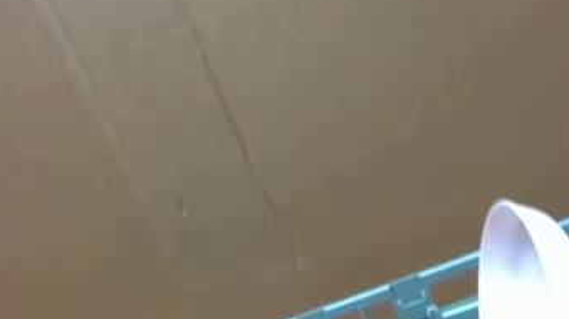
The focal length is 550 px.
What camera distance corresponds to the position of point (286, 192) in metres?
0.634

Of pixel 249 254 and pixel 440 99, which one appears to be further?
pixel 249 254

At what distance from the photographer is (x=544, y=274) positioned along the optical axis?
0.237 metres

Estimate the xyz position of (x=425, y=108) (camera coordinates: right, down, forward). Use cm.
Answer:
(15.1, -5.4, 58.8)

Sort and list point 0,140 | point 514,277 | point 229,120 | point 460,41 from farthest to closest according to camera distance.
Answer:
point 0,140
point 229,120
point 460,41
point 514,277

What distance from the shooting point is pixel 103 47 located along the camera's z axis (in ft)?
2.098

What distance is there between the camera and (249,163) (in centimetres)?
63.5

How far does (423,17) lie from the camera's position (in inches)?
22.45

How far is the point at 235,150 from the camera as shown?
2.082 feet

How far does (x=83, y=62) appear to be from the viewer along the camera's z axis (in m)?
0.648

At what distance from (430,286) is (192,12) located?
38.4cm

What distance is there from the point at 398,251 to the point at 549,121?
0.212 metres

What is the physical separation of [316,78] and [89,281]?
39.6 cm

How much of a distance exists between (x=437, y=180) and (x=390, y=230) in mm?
78

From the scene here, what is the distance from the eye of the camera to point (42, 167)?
2.249ft

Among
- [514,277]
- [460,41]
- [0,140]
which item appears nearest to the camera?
[514,277]

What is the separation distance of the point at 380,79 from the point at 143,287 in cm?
39.3

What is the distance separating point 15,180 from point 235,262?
30.4cm

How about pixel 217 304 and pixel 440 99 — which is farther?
pixel 217 304

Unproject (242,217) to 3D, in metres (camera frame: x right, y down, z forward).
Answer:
(-0.050, 0.070, 0.650)

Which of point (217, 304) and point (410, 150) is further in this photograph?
point (217, 304)

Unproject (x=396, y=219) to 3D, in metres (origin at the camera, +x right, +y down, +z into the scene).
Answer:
(0.128, 0.068, 0.616)

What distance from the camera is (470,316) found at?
487 millimetres
